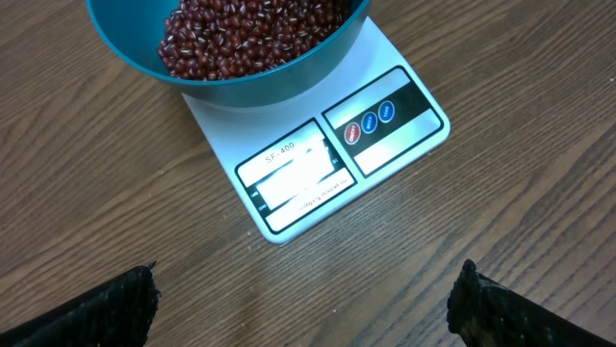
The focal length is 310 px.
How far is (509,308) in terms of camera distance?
0.072 metres

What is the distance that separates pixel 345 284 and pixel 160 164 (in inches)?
6.66

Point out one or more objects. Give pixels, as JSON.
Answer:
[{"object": "display window", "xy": [296, 180]}]

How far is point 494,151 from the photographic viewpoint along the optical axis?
8.70 inches

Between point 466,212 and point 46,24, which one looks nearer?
point 466,212

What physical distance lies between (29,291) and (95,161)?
10.8 cm

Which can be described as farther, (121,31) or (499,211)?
(499,211)

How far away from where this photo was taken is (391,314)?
0.203m

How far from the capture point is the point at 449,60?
0.242 m

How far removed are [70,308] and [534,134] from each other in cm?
26.9

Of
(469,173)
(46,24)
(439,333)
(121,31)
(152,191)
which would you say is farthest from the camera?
(46,24)

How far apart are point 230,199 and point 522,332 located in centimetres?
19.8

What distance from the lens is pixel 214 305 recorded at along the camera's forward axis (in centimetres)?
21.6

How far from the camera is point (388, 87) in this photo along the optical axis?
0.221m

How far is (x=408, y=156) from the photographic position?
21.3 cm

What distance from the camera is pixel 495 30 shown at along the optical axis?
24.4cm

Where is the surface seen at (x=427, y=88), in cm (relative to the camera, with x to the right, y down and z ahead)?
(9.1, -6.6, 23.8)

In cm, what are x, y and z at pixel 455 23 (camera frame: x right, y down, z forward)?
(11.8, -12.1, 24.9)
